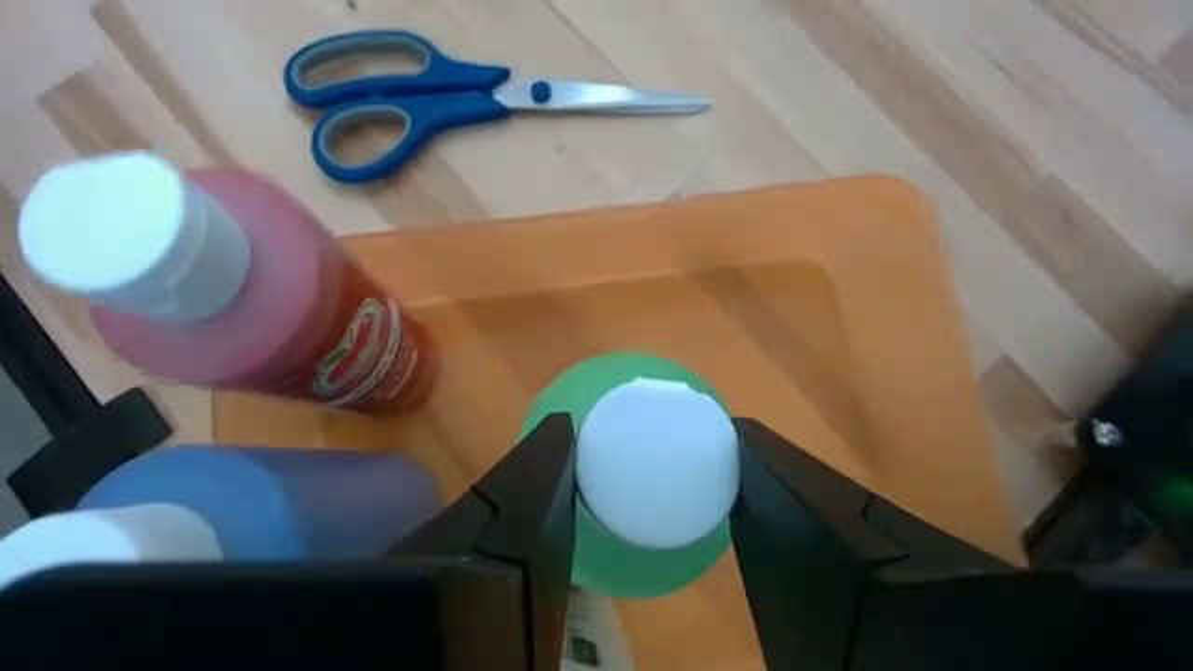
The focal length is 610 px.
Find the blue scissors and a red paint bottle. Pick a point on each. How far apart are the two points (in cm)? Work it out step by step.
Blue scissors: pixel (457, 94), depth ≈ 28.5 cm
Red paint bottle: pixel (237, 306), depth ≈ 12.5 cm
Offset in the image plane ≈ 10.9 cm
Depth offset = 28.5 − 12.5 = 16.0 cm
Straight-line distance = √(offset in the image plane² + depth offset²) = √(10.9² + 16.0²) = 19.4 cm
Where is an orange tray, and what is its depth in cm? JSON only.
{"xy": [776, 286], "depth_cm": 28.1}
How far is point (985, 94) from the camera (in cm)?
30.6
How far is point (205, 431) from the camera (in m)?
0.257
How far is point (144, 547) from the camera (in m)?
0.096
